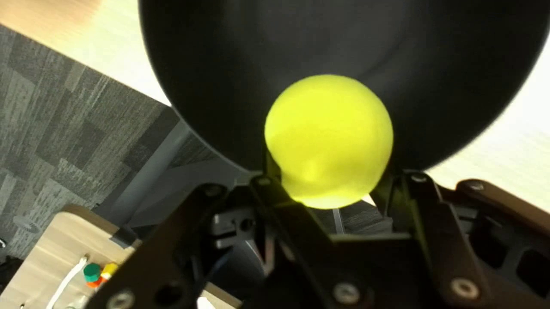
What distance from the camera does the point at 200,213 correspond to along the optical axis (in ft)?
0.343

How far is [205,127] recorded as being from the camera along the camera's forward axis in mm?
182

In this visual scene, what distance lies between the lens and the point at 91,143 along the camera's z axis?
1.666 metres

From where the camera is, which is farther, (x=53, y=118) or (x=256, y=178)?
(x=53, y=118)

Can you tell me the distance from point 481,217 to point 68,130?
192.4 centimetres

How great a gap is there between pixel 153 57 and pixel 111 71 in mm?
119

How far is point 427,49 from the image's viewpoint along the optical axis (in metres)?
0.179

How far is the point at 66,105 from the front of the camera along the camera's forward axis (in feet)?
5.036

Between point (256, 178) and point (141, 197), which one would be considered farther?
point (141, 197)

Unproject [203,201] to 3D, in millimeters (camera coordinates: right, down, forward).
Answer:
(-26, 16, 112)

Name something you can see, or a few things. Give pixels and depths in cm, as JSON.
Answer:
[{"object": "yellow-green round fruit", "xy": [329, 129], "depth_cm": 13.9}]

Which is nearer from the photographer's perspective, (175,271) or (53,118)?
(175,271)

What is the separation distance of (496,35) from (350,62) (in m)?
0.078

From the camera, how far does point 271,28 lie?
20.0cm

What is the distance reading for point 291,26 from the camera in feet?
0.647

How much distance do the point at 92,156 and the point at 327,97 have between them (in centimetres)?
189.7

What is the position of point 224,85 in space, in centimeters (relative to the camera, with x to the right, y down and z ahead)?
(-3.2, -4.4, 19.7)

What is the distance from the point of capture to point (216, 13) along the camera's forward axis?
0.185 metres
